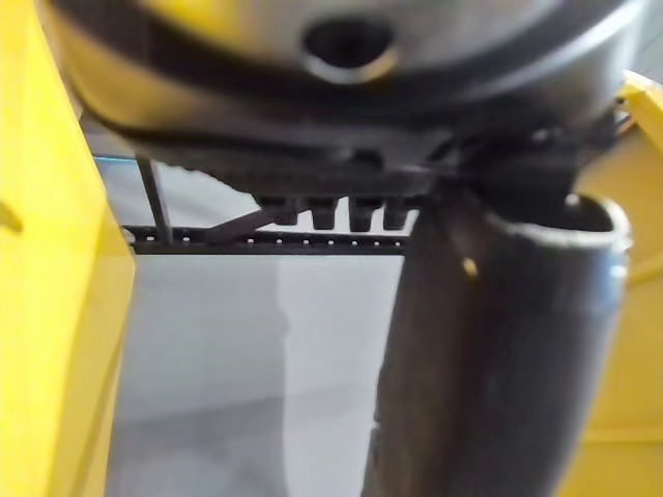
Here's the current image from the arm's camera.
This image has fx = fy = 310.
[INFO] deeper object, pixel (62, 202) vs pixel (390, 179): Pixel (62, 202).
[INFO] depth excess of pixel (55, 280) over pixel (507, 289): 24 cm.
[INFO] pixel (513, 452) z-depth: 5 cm.
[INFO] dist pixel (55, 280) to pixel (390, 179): 36 cm.
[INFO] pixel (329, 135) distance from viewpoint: 5 cm.
